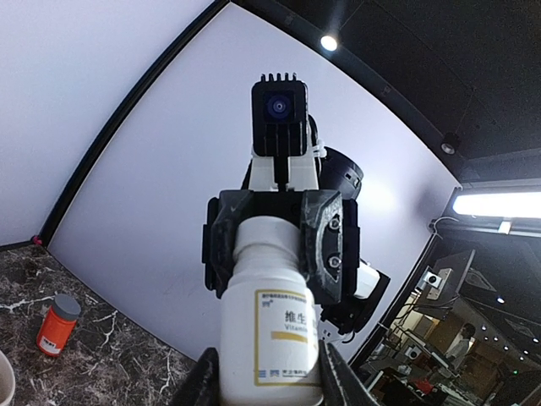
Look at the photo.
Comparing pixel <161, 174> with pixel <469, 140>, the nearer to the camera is pixel <161, 174>.
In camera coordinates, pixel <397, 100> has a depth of 2.6m.
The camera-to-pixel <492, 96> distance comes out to 2.1m.
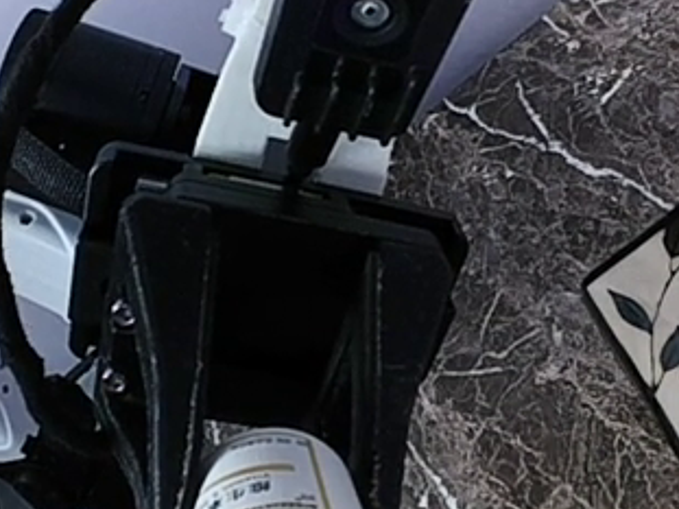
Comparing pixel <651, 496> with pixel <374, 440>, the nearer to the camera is pixel <374, 440>.
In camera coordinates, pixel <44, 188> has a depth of 0.3m.
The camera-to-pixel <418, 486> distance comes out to 0.4m.
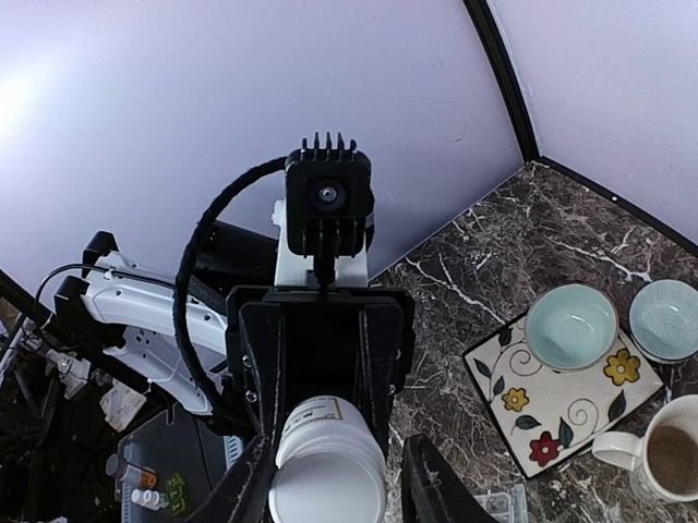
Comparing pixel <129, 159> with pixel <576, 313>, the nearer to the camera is pixel <576, 313>.
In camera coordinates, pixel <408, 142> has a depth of 0.7m.
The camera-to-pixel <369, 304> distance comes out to 0.2m.
